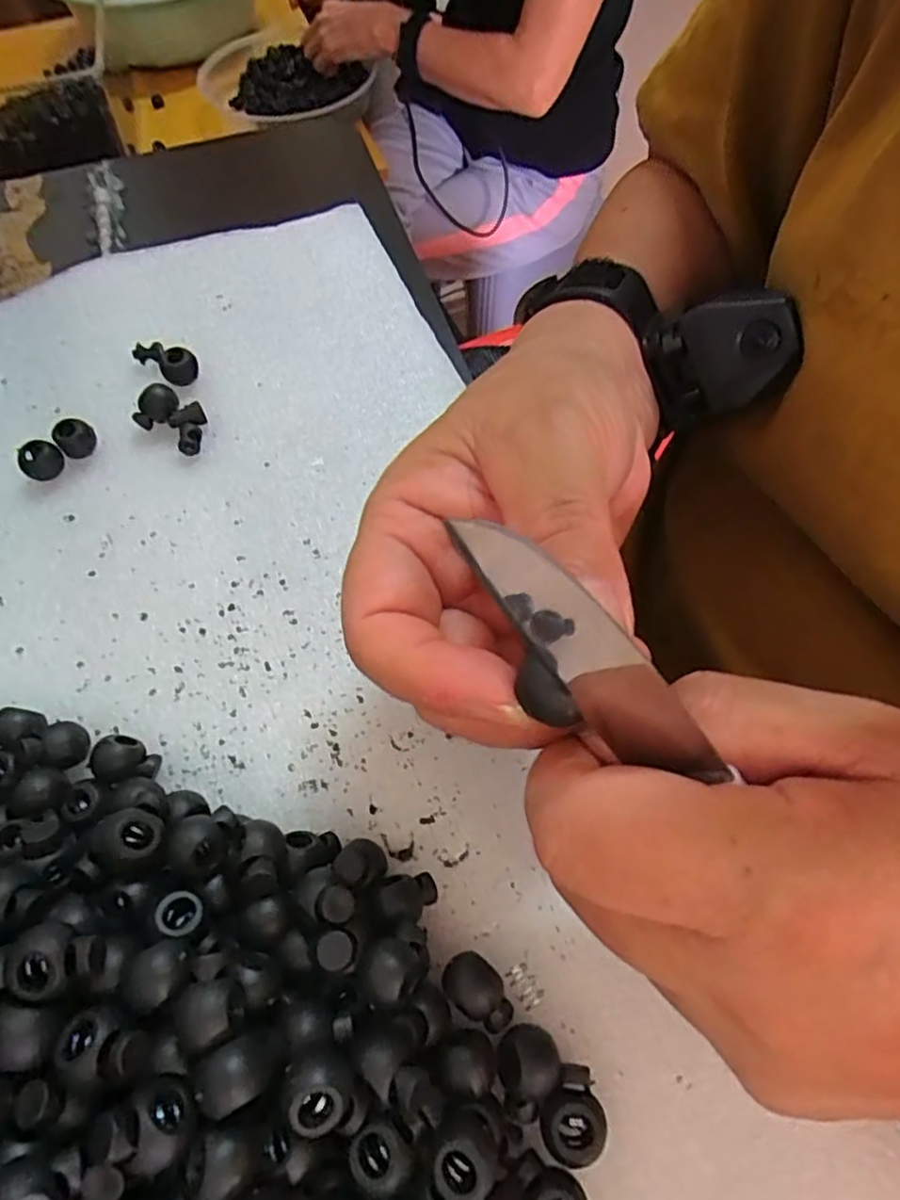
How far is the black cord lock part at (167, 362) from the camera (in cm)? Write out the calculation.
Endpoints: (138, 343), (194, 381)
Physical size ≈ 3.0 cm
Apparent size = √((194 − 138)² + (381 − 343)²) = 68 px
Focal length ≈ 660 px
Depth = focal length × physical size ÷ apparent size = 660 × 3.0 ÷ 68 = 29.1 cm
